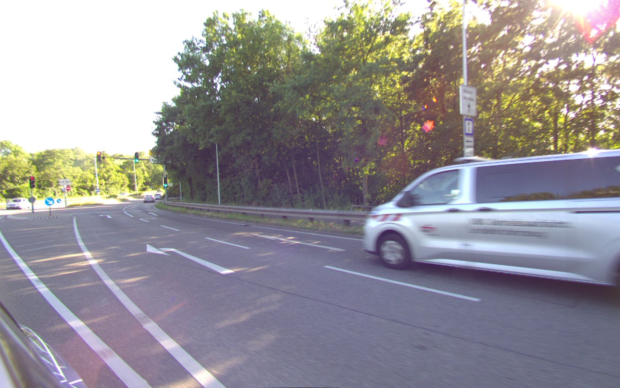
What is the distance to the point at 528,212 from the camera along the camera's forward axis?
14.7 feet

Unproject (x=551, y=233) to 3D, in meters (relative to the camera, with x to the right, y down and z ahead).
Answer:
(3.29, 0.53, 4.31)

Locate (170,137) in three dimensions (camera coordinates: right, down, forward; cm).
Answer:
(-1210, -478, 2889)

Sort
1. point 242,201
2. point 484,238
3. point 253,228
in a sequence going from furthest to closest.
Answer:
point 242,201 → point 253,228 → point 484,238

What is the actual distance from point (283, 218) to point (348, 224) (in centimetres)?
585

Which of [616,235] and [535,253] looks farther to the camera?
[535,253]

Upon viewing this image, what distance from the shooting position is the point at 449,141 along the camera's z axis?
41.5ft

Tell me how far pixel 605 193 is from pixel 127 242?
1153 centimetres

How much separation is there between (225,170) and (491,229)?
1100 inches

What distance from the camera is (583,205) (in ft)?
13.4

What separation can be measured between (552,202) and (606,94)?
9690mm

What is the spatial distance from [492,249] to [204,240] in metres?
8.31

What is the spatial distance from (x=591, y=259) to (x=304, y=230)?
30.3 feet

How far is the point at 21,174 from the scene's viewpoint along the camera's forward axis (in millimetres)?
70627

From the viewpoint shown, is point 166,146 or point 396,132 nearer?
point 396,132

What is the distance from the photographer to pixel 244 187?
24464 mm

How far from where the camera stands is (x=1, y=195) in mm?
65090

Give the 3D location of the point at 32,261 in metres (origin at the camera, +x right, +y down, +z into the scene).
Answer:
(-6.41, 1.56, 7.58)

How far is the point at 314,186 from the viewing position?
21.5 metres

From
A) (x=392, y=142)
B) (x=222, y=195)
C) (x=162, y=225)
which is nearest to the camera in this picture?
(x=392, y=142)

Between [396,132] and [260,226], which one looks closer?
[260,226]

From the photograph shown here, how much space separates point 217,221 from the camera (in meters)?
18.2

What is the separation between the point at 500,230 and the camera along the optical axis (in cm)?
476
